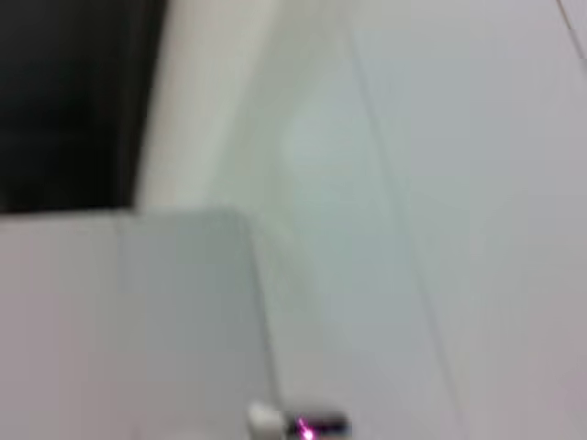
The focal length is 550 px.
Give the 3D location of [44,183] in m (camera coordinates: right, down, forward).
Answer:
(-1.538, -0.230, 3.376)

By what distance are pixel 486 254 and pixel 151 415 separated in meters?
0.89

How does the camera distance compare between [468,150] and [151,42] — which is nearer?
[468,150]

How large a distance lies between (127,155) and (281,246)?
1.51 m

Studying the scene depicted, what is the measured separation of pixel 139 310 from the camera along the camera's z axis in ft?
4.39

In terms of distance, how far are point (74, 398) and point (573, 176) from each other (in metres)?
1.10

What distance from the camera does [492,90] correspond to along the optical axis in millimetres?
640

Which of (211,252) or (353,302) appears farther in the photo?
(211,252)

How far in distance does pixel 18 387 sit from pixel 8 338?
0.361 feet

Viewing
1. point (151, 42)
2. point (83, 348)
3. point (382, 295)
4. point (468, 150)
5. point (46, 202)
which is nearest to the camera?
point (468, 150)

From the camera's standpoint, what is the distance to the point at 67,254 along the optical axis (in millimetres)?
1343

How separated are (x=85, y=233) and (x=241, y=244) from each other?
38.5cm

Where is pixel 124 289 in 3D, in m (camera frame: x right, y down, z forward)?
(-0.423, 0.163, 1.347)

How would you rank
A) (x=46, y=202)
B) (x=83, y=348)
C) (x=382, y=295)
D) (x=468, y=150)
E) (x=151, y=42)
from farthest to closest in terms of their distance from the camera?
1. (x=46, y=202)
2. (x=151, y=42)
3. (x=83, y=348)
4. (x=382, y=295)
5. (x=468, y=150)

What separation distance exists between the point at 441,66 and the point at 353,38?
0.733ft

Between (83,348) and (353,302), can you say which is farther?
(83,348)

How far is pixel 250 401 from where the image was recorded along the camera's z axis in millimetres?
1315

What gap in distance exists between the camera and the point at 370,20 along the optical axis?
84.2 centimetres

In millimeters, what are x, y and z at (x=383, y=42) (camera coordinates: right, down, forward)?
(123, -262, 816)

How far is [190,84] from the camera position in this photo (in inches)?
68.99

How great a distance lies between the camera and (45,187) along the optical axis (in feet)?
11.09

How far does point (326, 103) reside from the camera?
3.254 ft

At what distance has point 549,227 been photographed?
0.58 m
